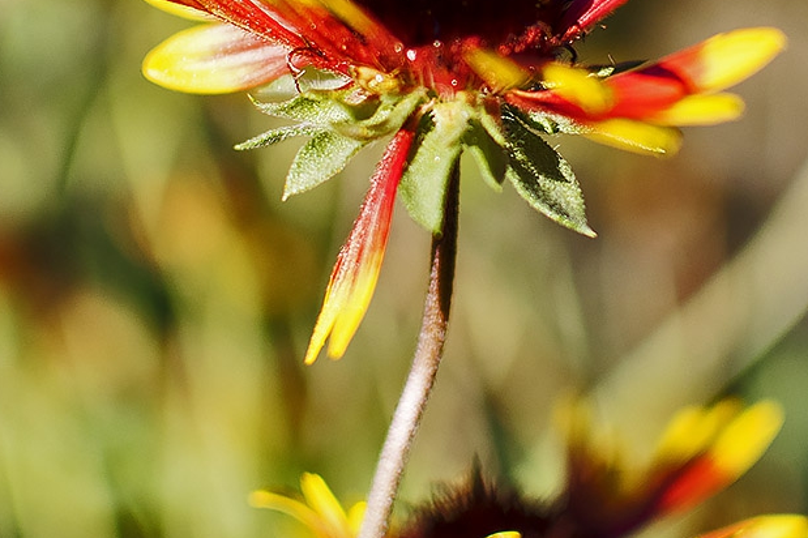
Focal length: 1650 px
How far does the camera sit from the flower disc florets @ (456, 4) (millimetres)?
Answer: 154
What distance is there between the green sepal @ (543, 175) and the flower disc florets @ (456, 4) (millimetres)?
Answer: 24
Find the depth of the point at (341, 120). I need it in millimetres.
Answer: 140
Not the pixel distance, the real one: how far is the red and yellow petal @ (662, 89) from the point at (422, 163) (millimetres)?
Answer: 21
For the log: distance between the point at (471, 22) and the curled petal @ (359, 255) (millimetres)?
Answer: 28
